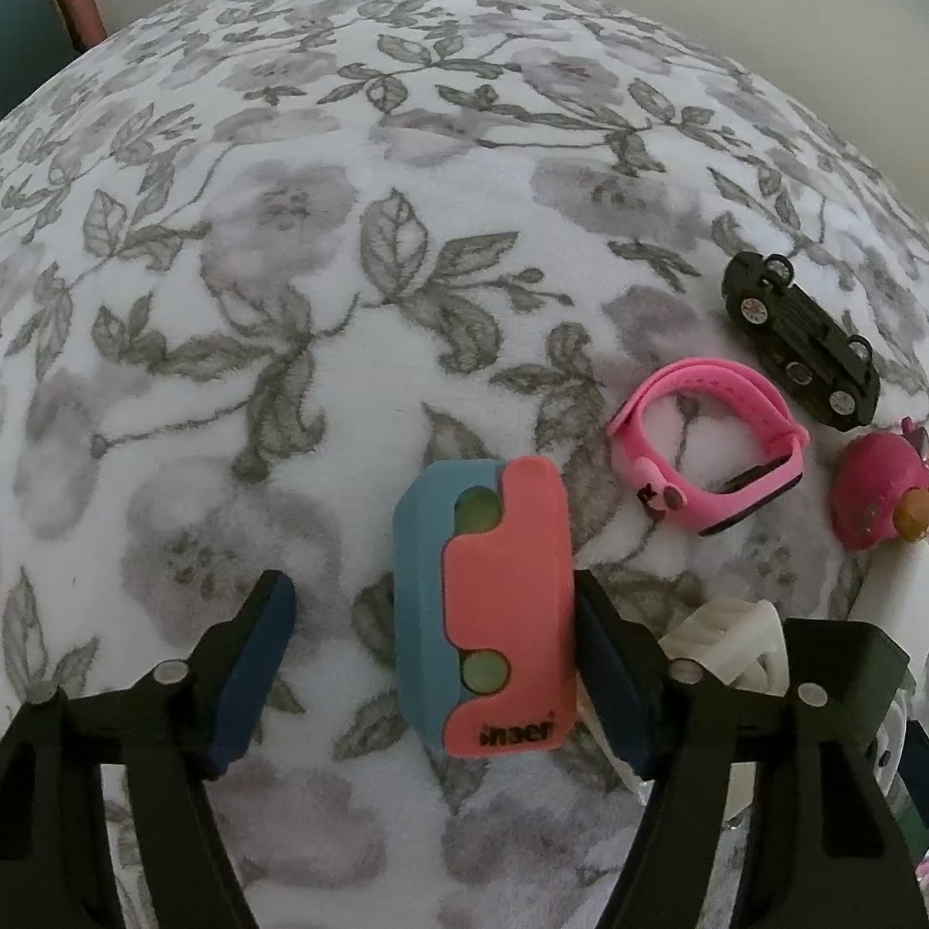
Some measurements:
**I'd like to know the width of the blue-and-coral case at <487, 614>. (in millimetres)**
41 mm

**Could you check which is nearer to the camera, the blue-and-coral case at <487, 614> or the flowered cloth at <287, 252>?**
the blue-and-coral case

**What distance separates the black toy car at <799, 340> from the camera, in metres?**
0.117 m

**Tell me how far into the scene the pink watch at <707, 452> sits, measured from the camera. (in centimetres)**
13.1 cm

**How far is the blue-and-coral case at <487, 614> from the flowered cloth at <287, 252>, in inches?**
5.4 in

